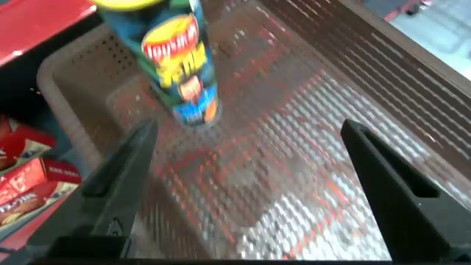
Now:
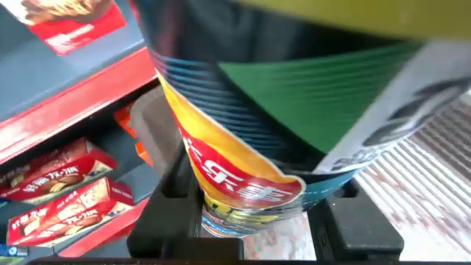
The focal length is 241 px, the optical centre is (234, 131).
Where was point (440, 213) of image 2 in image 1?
hidden
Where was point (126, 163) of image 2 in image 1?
[67, 139]
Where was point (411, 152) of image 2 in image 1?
[348, 98]
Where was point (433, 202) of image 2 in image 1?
hidden
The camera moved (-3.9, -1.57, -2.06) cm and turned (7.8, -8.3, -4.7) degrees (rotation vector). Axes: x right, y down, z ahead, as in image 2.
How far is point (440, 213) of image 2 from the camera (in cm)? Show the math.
Same point in image 1: hidden, so can't triangulate
Estimated depth ~ 31.4 cm
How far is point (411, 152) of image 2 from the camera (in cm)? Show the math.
Same point in image 1: (348, 98)
Lens distortion: small
Corrected for the turn = (348, 98) rotated by (-7.8, 8.3, 4.7) degrees = (394, 141)
Shift in x = 394 - 411 = -17 px
Pixels from centre = 394 - 234 = 160 px
Depth = (focal length * move right - pixels from centre * move ahead) / shift = (241 * (-3.9) - 160 * (-2.06)) / (-17) = (-939.9 - (-329.6)) / (-17) = -610.3 / (-17) = 35.9 cm
